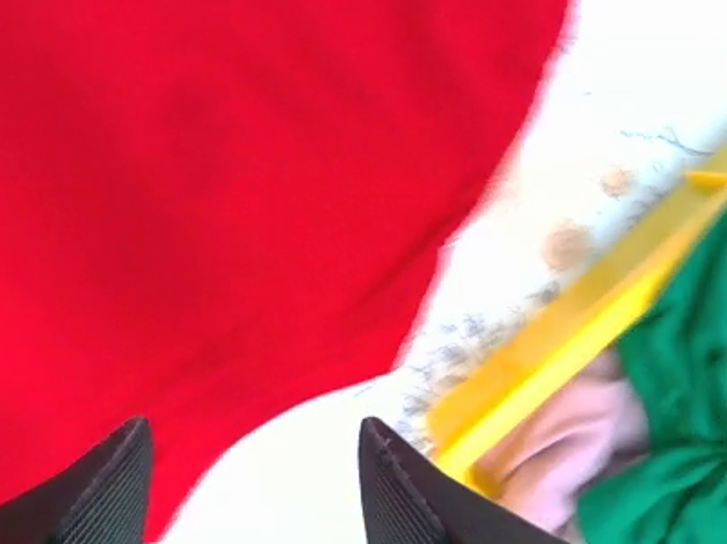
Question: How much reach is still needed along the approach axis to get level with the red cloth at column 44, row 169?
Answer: 6.5 inches ahead.

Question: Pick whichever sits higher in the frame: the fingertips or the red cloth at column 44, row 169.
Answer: In the frame, the red cloth at column 44, row 169 appears higher than the fingertips.

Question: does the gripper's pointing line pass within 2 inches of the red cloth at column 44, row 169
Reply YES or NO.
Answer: NO

